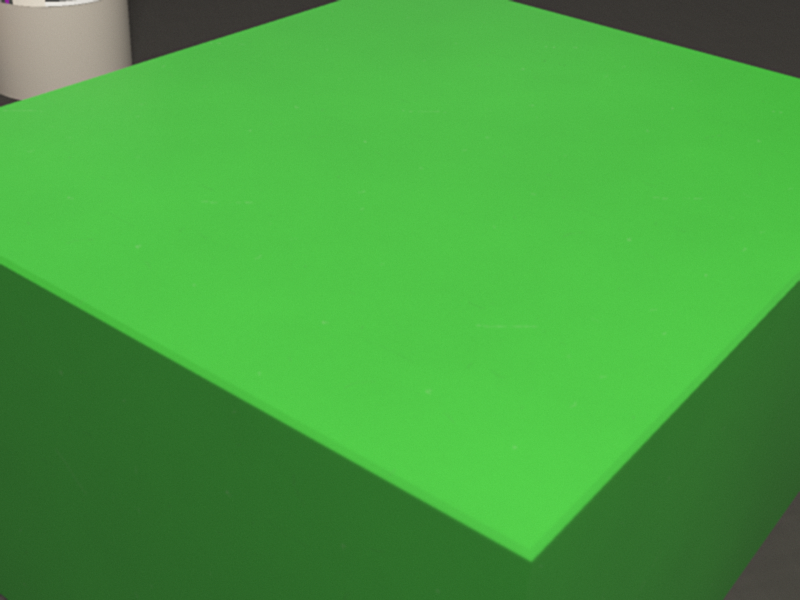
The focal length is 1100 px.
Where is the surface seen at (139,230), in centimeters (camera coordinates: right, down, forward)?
(-4.3, -1.2, 18.4)

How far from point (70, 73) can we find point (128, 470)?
12.26 inches

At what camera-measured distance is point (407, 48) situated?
0.881ft

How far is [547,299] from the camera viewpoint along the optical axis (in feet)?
0.567

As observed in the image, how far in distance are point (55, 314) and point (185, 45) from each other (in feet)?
1.225

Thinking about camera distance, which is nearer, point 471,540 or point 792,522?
point 471,540

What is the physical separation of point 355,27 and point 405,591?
174 millimetres

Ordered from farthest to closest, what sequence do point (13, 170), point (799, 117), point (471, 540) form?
point (799, 117) → point (13, 170) → point (471, 540)

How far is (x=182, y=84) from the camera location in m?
0.241

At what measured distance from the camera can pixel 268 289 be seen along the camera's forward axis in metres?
0.171

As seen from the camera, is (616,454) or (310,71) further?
(310,71)

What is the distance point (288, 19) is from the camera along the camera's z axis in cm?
28.2

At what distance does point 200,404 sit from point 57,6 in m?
0.325

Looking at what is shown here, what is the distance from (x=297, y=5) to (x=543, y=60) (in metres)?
0.341

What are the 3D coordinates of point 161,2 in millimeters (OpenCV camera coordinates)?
(-124, -154, 573)

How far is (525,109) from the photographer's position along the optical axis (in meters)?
0.239

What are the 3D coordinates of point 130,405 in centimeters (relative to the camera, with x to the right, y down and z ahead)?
(-4.1, 1.6, 16.7)

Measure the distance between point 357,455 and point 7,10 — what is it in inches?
14.03

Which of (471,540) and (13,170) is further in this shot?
(13,170)

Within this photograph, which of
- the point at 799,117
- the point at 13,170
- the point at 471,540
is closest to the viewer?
the point at 471,540

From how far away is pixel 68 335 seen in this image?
0.170 metres

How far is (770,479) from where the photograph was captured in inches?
9.14

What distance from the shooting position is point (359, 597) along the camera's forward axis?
5.88 inches
